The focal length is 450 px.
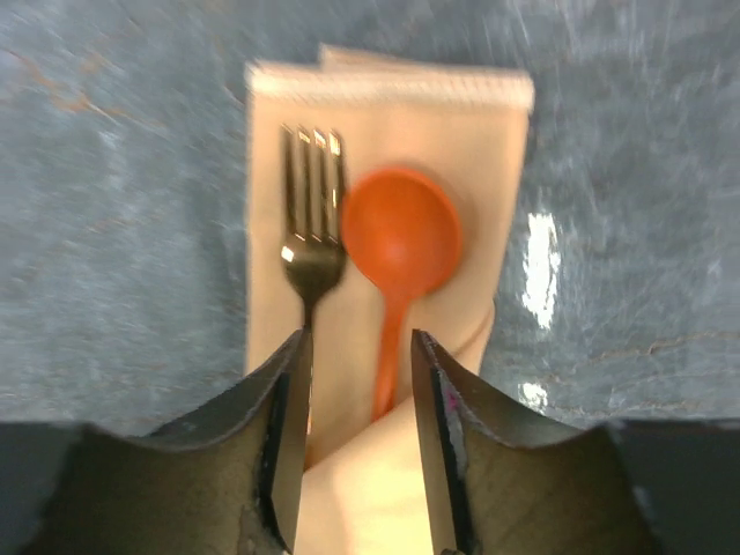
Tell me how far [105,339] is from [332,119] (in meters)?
0.149

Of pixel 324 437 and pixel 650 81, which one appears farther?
pixel 324 437

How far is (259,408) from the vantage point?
0.084 m

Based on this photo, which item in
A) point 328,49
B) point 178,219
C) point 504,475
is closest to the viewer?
point 504,475

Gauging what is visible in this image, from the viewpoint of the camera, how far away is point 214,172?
17.6cm

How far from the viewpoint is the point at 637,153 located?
0.473 feet

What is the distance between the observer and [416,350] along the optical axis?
13.6cm

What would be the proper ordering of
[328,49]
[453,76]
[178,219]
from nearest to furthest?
[453,76], [328,49], [178,219]

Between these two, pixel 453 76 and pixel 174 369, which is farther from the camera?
pixel 174 369

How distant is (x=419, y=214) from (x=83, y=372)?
0.179 metres

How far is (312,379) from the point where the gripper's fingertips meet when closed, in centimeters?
3.3

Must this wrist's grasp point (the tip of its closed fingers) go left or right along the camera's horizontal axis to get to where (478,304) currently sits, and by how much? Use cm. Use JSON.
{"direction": "right", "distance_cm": 3.9}

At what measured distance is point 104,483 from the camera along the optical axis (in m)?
0.038

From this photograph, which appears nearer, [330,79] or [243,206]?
[330,79]

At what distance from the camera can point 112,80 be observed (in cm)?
17.6

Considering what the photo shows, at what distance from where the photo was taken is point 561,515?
0.045 metres

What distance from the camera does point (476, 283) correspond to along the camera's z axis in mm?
150

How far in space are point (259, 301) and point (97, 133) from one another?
9.8cm

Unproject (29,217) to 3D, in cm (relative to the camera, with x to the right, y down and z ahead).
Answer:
(-15.0, -2.7, 19.9)

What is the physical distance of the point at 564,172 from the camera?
0.492 feet

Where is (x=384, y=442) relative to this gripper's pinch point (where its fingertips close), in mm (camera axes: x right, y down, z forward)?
(8, 39, 15)

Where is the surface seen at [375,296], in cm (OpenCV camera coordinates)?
(0.3, 0.6, 15.4)

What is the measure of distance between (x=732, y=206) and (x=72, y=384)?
0.279 m

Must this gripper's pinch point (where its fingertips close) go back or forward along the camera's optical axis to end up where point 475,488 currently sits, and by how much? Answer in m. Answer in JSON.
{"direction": "back", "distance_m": 0.083}

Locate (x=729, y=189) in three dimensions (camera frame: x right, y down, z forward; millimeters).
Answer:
(114, -28, 141)

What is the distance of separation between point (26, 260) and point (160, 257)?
0.071 m

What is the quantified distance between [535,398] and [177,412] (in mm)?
156
